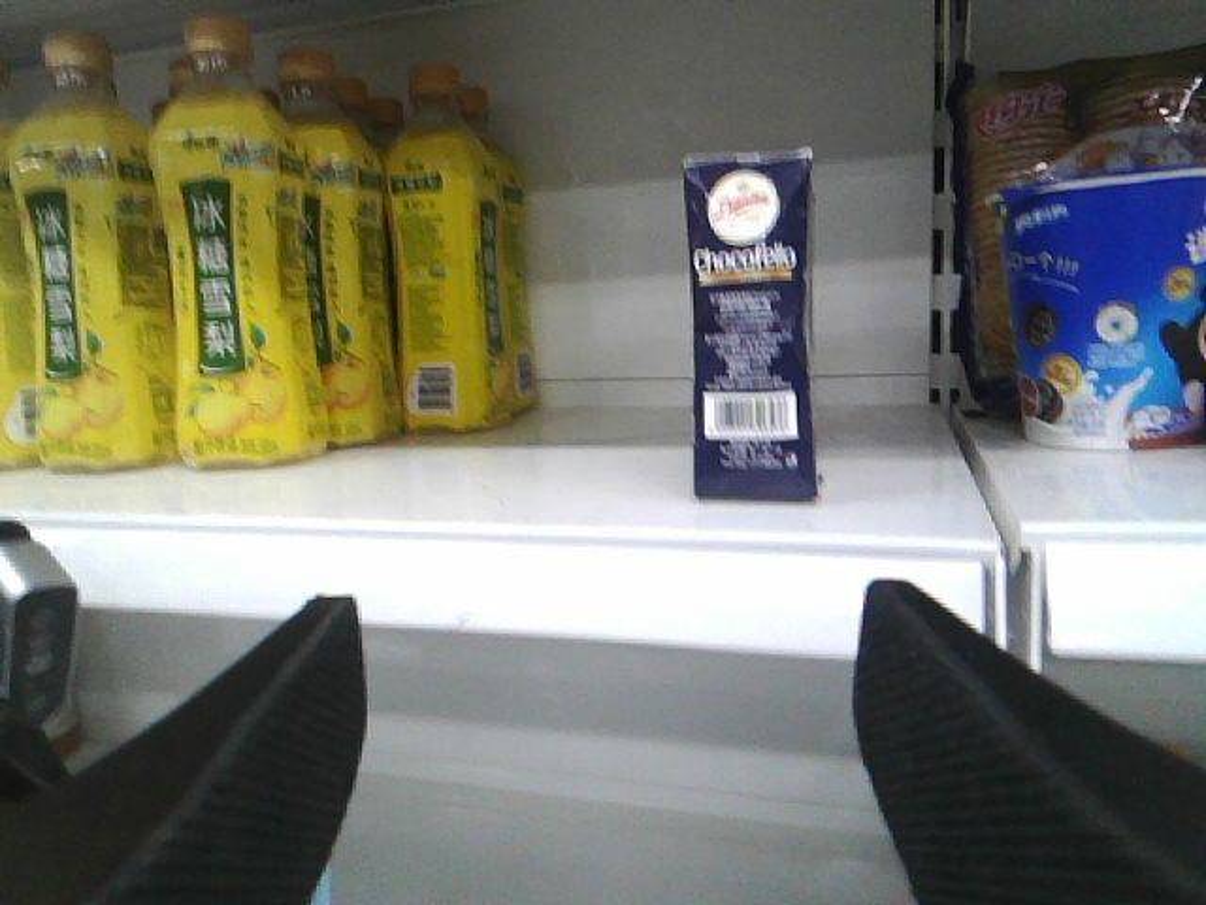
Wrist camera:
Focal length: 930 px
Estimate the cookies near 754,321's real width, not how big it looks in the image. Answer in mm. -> 36 mm
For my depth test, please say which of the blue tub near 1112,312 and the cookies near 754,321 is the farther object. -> the blue tub
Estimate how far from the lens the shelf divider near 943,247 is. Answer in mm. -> 569 mm
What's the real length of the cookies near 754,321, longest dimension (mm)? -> 116 mm
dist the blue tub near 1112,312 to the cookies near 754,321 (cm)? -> 15.1 cm
